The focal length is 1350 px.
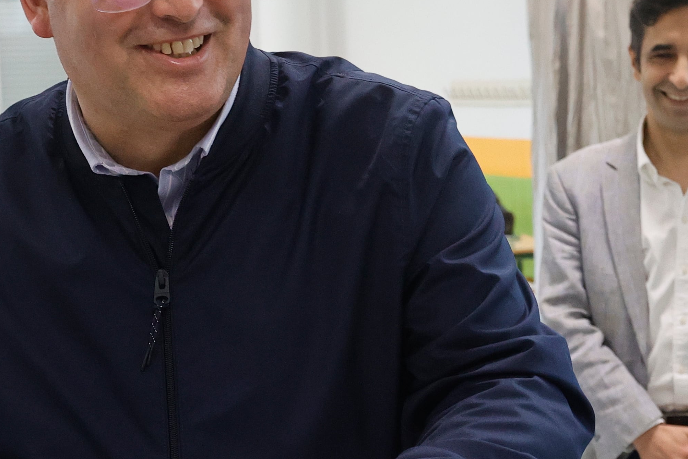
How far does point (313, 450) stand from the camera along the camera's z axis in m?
1.21

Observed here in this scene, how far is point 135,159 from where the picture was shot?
129 cm

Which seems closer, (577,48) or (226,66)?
(226,66)

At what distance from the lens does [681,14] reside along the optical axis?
2.54 metres

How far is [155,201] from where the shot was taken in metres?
1.25

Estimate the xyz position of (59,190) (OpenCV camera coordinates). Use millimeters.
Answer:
(-263, -35, 1293)

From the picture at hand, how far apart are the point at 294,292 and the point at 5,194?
297 mm

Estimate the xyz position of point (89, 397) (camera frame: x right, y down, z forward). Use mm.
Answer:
(-226, 151, 1225)

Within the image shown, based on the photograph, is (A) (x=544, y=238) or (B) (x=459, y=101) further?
(B) (x=459, y=101)

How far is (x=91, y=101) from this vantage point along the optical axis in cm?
128

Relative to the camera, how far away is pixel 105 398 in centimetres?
122

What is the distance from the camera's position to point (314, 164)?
128cm

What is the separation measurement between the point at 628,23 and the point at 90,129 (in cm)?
357

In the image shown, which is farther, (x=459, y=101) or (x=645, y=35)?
(x=459, y=101)

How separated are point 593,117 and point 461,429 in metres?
4.48

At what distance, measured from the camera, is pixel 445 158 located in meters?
1.29

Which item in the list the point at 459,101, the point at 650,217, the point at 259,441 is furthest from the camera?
the point at 459,101

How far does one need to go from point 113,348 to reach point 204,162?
19 cm

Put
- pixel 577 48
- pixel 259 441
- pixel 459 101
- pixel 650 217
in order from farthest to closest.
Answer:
1. pixel 459 101
2. pixel 577 48
3. pixel 650 217
4. pixel 259 441

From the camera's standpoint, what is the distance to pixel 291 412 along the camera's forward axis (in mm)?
1209

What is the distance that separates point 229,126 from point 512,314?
0.31 m

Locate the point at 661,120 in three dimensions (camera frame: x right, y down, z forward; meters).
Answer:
(0.60, -0.21, 2.55)

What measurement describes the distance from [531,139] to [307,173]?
609cm
